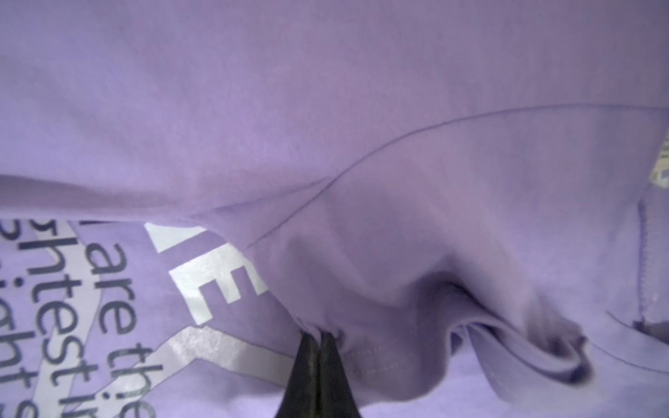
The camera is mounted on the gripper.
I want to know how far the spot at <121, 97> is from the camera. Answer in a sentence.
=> Seen from the camera, the spot at <121, 97> lies at a depth of 3.0 inches.
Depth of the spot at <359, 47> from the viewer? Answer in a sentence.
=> Along the camera's viewing axis, the spot at <359, 47> is 3.2 inches out.
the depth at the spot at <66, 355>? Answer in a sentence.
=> The camera sees the spot at <66, 355> at a depth of 3.6 inches.
